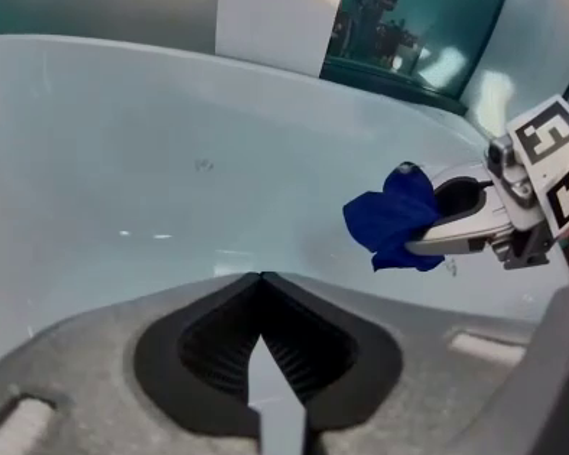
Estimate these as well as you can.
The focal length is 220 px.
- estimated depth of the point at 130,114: 0.286 meters.
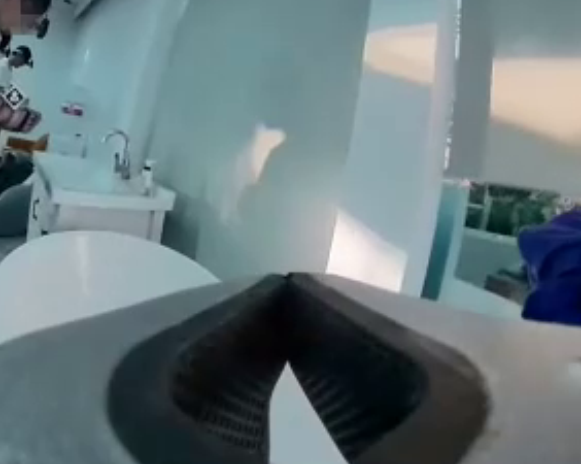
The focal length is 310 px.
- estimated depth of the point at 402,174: 0.706 meters.
